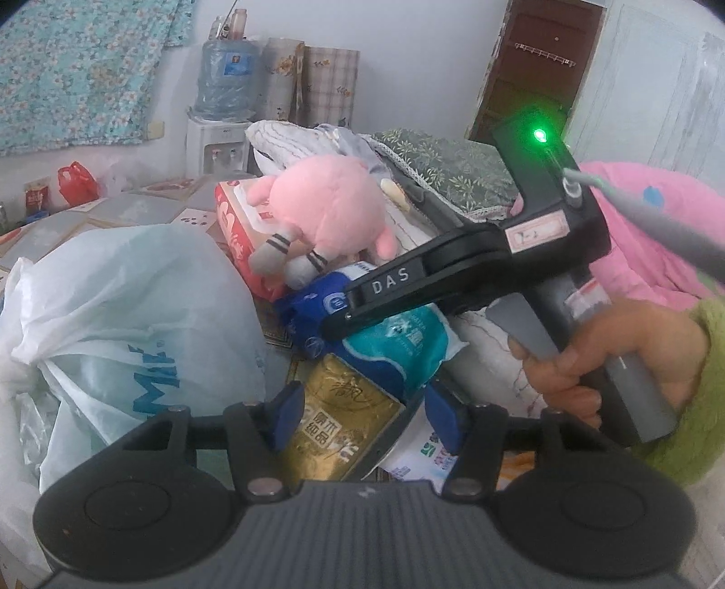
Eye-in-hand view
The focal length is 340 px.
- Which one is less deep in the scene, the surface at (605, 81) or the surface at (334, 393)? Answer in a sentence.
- Pretty sure it's the surface at (334, 393).
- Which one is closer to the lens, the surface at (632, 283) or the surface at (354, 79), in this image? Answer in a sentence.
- The surface at (632, 283) sits closer.
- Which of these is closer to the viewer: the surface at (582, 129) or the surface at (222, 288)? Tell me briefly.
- The surface at (222, 288).
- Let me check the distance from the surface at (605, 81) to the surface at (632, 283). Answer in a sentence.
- I get 2.079 metres.
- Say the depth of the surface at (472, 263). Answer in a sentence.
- Its depth is about 0.148 metres.
